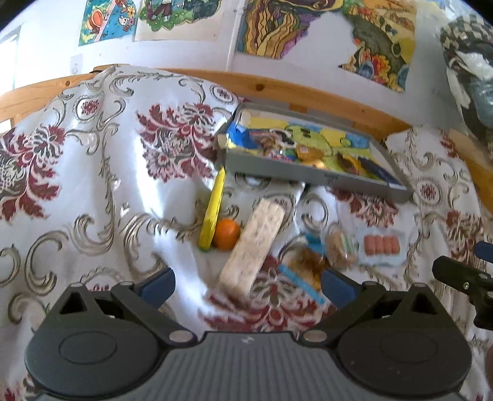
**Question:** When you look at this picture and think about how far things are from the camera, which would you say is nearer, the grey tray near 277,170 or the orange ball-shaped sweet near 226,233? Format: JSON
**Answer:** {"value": "orange ball-shaped sweet"}

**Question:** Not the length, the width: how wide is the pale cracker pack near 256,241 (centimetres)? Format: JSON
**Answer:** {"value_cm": 3.5}

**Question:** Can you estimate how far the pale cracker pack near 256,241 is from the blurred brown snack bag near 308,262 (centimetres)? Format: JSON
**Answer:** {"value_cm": 7.6}

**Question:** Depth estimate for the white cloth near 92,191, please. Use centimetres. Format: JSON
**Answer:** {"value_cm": 24.3}

